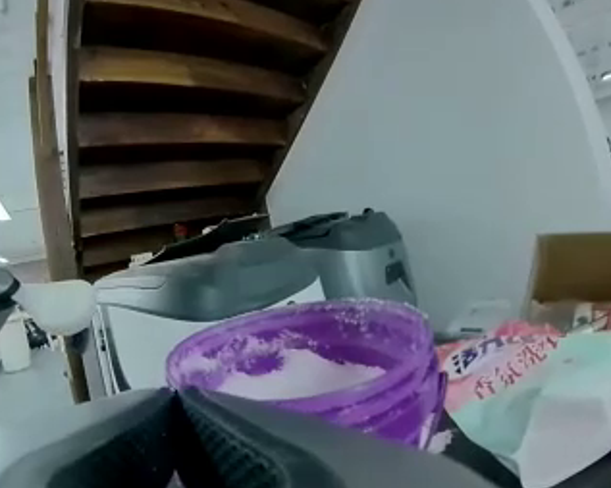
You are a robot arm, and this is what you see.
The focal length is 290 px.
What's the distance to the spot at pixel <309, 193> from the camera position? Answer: 1747 millimeters
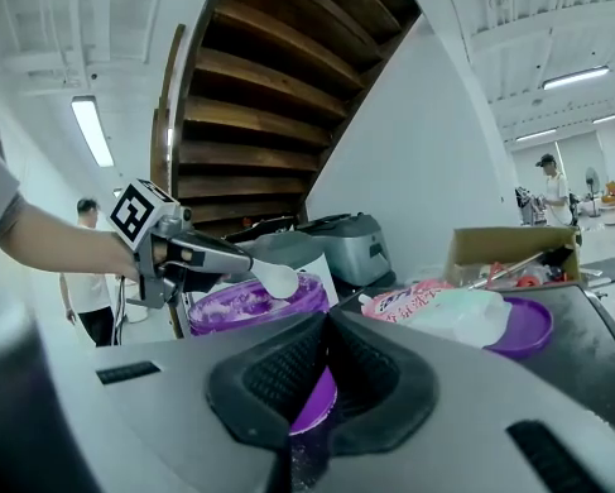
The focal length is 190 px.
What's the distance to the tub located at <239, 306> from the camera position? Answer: 301 millimeters
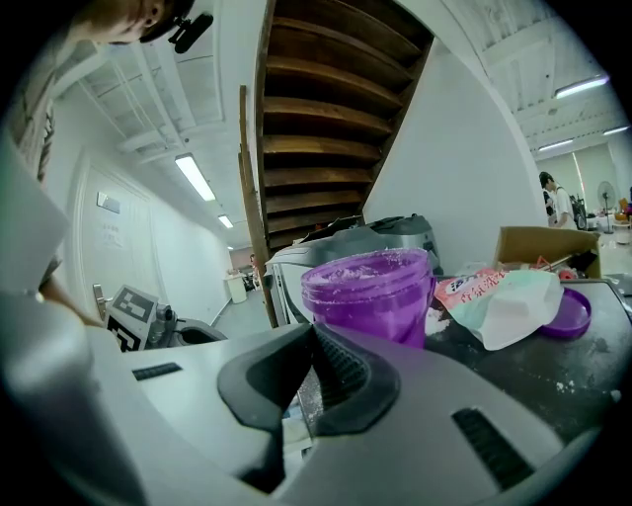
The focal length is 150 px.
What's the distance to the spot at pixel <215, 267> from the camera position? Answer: 3557 millimeters
